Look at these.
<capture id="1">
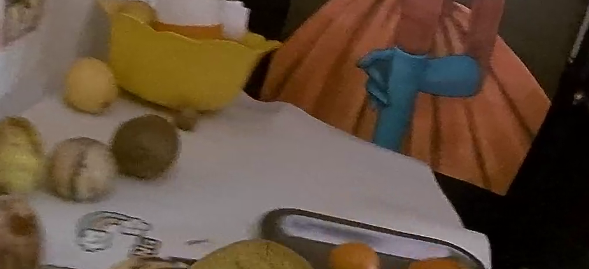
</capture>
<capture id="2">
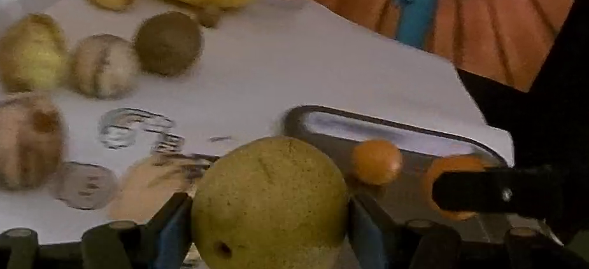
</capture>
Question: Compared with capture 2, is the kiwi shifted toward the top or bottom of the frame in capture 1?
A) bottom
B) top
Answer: A

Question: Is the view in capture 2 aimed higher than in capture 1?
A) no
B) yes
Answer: A

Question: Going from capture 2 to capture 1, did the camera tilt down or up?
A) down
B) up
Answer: B

